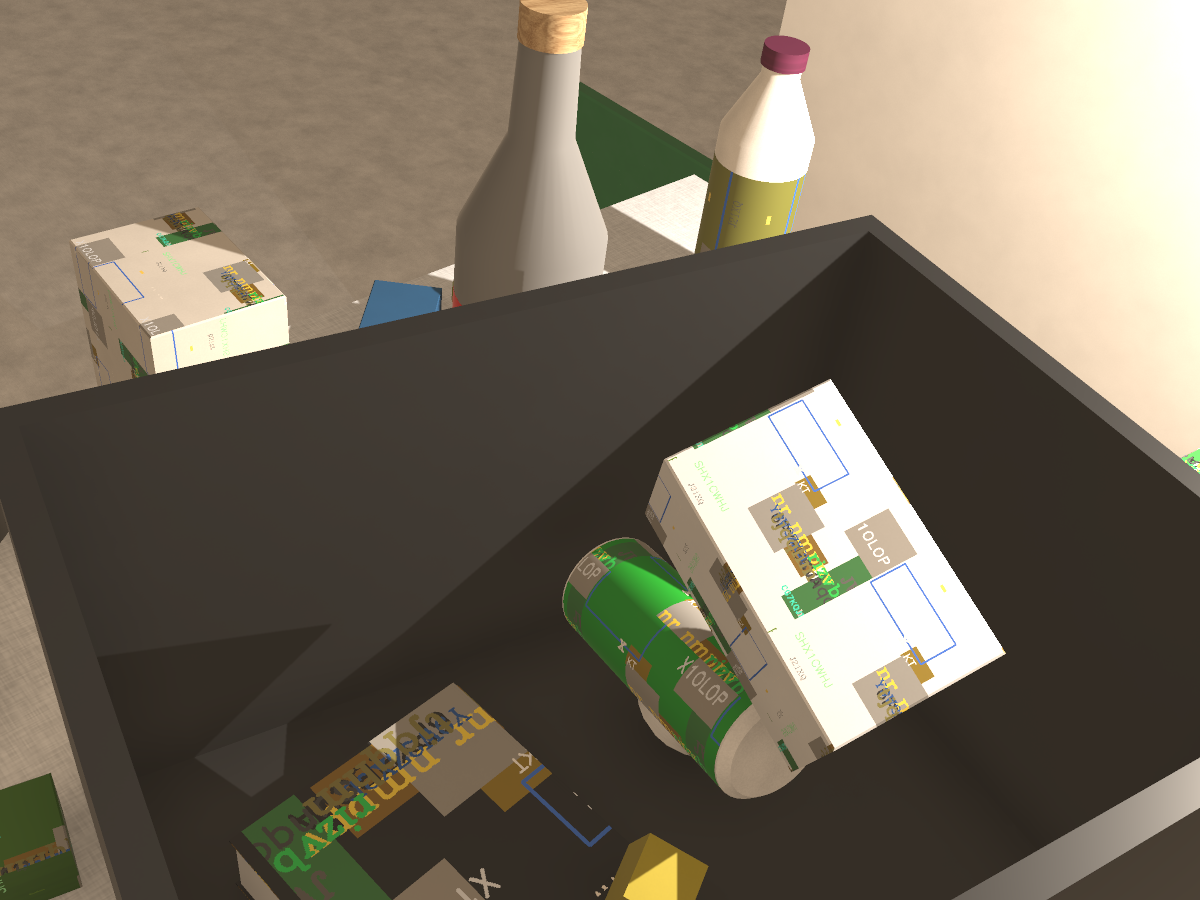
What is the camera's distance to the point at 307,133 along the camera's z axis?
2.640 metres

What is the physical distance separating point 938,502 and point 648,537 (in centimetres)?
15.2

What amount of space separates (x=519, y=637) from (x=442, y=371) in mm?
201

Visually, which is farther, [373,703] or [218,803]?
[373,703]

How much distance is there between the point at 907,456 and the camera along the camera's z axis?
0.593m

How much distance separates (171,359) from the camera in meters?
0.565

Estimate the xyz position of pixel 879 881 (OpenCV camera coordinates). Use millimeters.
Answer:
(130, 200, 562)

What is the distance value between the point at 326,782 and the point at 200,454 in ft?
0.532

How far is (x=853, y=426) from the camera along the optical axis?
444 millimetres

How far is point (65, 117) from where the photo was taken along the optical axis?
101.11 inches

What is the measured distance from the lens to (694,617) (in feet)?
1.691

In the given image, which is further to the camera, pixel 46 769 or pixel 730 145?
pixel 730 145

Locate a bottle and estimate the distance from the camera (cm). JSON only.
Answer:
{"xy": [760, 154], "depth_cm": 79.8}

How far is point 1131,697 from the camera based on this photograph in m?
0.510

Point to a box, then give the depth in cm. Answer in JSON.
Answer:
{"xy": [815, 574], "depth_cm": 42.2}

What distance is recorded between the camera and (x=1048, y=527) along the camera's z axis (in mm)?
525

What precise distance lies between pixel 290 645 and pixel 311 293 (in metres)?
1.735

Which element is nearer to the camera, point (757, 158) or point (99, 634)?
point (99, 634)

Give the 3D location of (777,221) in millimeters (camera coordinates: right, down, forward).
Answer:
(122, -157, 834)
